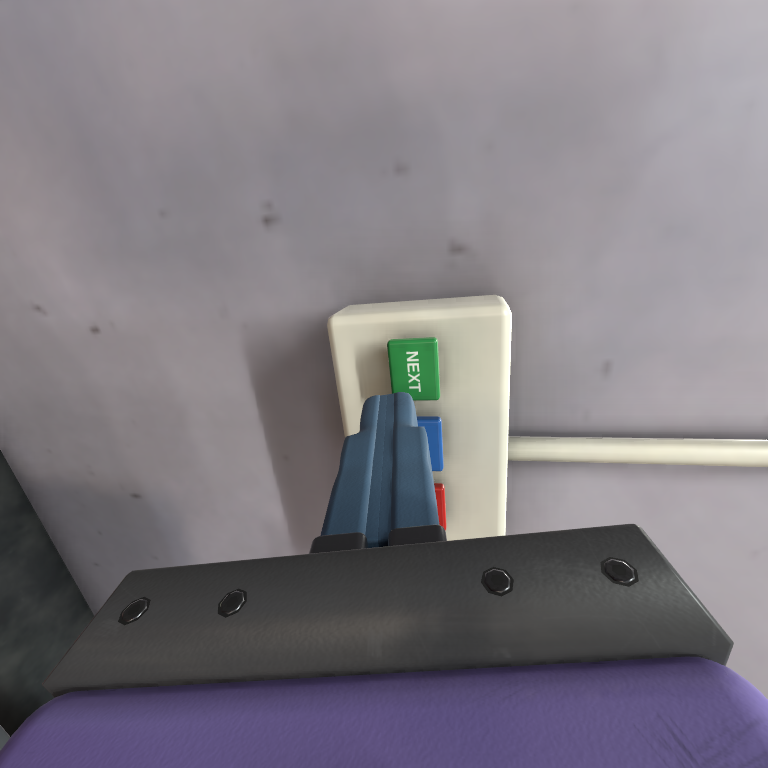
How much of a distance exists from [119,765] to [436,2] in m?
0.263

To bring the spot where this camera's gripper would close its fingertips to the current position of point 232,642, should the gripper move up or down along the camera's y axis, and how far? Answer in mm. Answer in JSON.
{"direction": "down", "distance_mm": 22}

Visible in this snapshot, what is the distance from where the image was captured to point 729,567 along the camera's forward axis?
0.810ft

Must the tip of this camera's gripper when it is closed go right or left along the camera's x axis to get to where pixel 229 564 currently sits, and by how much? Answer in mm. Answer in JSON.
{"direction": "left", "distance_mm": 33}

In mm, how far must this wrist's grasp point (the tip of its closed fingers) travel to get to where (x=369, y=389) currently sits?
56

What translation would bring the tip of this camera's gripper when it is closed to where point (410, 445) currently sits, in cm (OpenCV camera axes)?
(0.4, 0.2, -4.4)

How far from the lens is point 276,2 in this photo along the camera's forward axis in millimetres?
180

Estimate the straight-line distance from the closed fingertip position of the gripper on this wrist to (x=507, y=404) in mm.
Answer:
78

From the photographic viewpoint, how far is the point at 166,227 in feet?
0.773

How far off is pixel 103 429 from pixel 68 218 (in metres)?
0.174

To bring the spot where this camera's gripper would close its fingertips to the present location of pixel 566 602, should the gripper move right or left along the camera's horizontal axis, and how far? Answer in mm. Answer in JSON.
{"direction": "right", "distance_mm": 22}

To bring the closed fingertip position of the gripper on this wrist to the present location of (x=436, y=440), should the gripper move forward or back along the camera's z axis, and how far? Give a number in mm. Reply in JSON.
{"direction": "forward", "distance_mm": 44}

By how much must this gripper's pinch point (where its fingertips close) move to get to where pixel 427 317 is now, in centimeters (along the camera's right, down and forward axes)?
(1.9, -5.1, 3.2)

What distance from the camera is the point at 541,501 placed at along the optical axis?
10.12 inches

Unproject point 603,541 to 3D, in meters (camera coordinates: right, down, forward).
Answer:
(0.036, 0.026, 0.058)

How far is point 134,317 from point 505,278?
26.5 cm

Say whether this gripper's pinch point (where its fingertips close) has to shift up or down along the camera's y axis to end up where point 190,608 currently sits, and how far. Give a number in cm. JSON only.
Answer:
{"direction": "down", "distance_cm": 2.1}

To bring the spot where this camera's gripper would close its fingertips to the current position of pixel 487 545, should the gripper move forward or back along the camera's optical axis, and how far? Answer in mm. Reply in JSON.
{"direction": "back", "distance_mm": 92}

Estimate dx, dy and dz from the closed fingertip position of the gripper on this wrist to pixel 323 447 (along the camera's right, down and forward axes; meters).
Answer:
(-0.051, 0.033, 0.125)

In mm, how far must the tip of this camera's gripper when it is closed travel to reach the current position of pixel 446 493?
94
